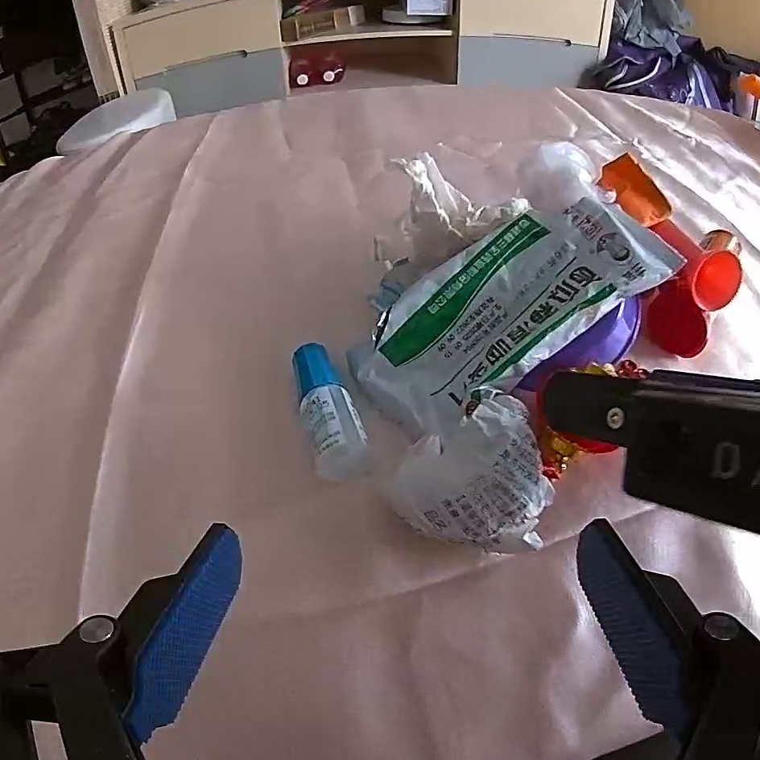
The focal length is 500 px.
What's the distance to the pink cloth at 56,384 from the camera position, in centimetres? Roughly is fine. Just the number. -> 19
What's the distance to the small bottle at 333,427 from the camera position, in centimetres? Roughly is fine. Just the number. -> 16
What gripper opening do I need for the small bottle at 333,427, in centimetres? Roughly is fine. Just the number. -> 2
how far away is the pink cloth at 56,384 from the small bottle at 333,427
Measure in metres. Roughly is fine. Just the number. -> 0.15
